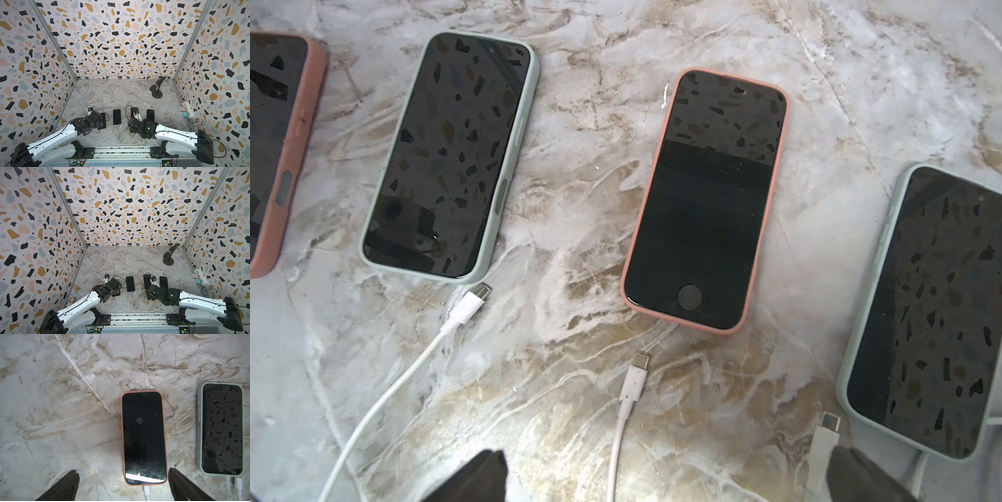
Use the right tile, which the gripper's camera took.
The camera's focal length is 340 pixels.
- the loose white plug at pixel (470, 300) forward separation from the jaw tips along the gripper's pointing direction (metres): 0.11
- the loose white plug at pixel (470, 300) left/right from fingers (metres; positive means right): -0.12
